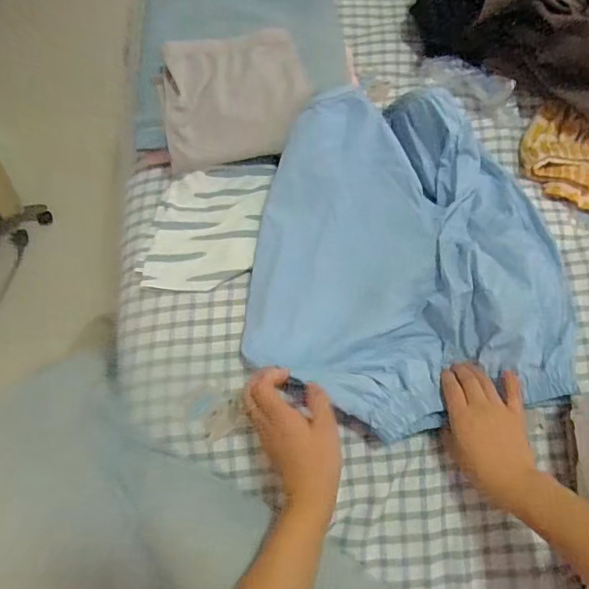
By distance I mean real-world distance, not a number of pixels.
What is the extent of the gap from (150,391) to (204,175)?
0.793 ft

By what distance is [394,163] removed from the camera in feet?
1.749

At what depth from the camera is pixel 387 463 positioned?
44.9 centimetres

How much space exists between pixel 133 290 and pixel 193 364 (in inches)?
4.24

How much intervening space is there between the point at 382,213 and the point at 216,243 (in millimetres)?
183

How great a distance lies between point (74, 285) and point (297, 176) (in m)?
0.927

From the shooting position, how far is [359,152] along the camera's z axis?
0.526 m

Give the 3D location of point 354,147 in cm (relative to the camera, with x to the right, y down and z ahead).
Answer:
(6.5, -16.0, 52.6)

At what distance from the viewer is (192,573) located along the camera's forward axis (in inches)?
13.81

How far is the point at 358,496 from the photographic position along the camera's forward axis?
43.6cm

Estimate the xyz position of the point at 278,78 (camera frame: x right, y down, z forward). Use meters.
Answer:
(-0.017, -0.241, 0.537)

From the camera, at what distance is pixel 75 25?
4.269ft

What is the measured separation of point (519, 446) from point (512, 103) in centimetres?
43.7

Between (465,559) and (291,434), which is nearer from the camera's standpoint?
(291,434)

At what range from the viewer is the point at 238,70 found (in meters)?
0.531

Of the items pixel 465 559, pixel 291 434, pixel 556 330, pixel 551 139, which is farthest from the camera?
pixel 551 139

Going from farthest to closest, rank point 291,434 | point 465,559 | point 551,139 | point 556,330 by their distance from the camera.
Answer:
1. point 551,139
2. point 556,330
3. point 465,559
4. point 291,434

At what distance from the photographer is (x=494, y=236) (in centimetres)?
51.4

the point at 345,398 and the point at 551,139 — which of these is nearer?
the point at 345,398

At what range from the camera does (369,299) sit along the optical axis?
491 millimetres

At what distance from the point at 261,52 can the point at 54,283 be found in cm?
89.2

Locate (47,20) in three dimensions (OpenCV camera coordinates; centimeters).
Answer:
(-67.4, -75.0, 131.4)

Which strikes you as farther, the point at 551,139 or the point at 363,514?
the point at 551,139
